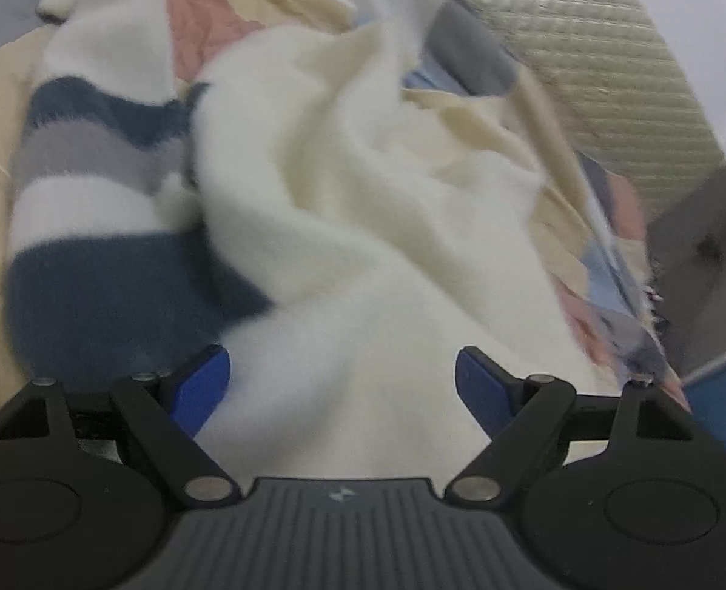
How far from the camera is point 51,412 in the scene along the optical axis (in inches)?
2.95

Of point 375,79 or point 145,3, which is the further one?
point 375,79

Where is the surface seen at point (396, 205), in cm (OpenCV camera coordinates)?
(2.3, -6.0, 30.6)

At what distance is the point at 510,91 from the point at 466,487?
77.8 centimetres

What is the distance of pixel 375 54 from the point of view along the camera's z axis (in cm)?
33.4

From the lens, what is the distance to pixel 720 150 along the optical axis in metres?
1.206

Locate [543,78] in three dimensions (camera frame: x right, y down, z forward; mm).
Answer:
(500, -581, 1089)

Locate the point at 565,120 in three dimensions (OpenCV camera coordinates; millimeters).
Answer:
(594, -492, 1174)

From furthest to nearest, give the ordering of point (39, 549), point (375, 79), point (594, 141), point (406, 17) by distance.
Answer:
point (594, 141)
point (406, 17)
point (375, 79)
point (39, 549)

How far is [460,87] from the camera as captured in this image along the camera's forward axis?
713 millimetres

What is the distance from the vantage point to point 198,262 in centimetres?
23.7

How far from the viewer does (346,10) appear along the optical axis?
56.1 cm

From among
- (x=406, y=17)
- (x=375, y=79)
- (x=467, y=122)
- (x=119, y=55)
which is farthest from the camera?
(x=406, y=17)

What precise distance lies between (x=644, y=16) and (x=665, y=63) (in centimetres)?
17.1

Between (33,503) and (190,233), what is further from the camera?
(190,233)

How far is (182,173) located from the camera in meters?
0.251

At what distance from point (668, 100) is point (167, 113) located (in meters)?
1.444

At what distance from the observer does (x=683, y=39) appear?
1.021 m

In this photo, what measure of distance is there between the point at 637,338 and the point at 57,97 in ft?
3.015

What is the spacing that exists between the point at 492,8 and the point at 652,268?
1256mm

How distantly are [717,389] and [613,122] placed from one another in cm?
107.4

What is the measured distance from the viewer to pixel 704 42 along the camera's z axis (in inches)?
39.80

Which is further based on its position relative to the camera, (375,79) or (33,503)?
(375,79)
